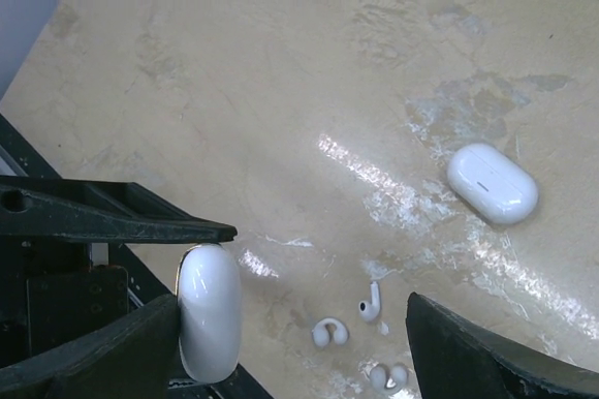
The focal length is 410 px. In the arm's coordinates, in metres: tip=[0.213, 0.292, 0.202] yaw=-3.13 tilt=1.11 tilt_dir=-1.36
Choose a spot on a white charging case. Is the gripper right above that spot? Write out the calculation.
White charging case: pixel (487, 180)
Spot straight below the gripper: (386, 319)
Error right in the image ≈ 0.080 m
Error up in the image ≈ 0.093 m
Image right, in the arm's axes = (cos(yaw), sin(yaw)) = (cos(-3.13), sin(-3.13)) = (-1.000, -0.012)
Image up, in the arm's axes = (-sin(yaw), cos(yaw)) = (0.012, -1.000)
Move = error right * image right + error up * image up = 0.080 * (-1.000, -0.012) + 0.093 * (0.012, -1.000) = (-0.079, -0.094) m
New position = tip + move = (0.213, 0.292) + (-0.079, -0.094) = (0.134, 0.198) m
Distance to move = sqrt((-0.079)^2 + (-0.094)^2) = 0.123 m
Lined up (within 0.02 m)? 0.123 >= 0.02, so no
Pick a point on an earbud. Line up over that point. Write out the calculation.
Earbud: pixel (320, 331)
Spot straight below the gripper: (386, 319)
Error right in the image ≈ -0.051 m
Error up in the image ≈ -0.009 m
Image right, in the arm's axes = (cos(yaw), sin(yaw)) = (cos(-3.13), sin(-3.13)) = (-1.000, -0.012)
Image up, in the arm's axes = (-sin(yaw), cos(yaw)) = (0.012, -1.000)
Move = error right * image right + error up * image up = -0.051 * (-1.000, -0.012) + (-0.009) * (0.012, -1.000) = (0.051, 0.010) m
New position = tip + move = (0.213, 0.292) + (0.051, 0.010) = (0.264, 0.302) m
Distance to move = sqrt(0.051^2 + 0.010^2) = 0.052 m
Already lined up (within 0.02 m)? 0.052 >= 0.02, so no
